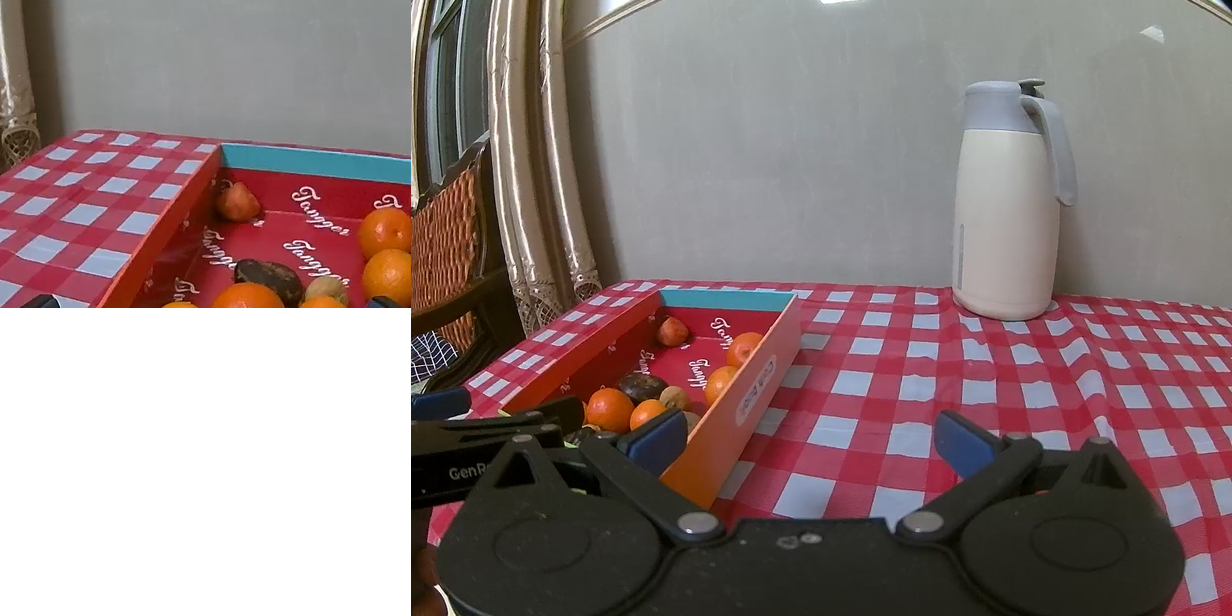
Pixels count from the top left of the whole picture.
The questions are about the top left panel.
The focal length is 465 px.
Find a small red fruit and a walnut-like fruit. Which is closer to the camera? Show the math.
Small red fruit: pixel (235, 201), depth ≈ 36.3 cm
Walnut-like fruit: pixel (328, 287), depth ≈ 25.1 cm
Comparison: 25.1 < 36.3
Closer: walnut-like fruit
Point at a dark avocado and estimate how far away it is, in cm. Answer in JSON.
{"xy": [268, 277], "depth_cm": 25.8}
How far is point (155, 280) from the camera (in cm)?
25.3
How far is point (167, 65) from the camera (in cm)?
61.1
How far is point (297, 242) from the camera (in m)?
0.343
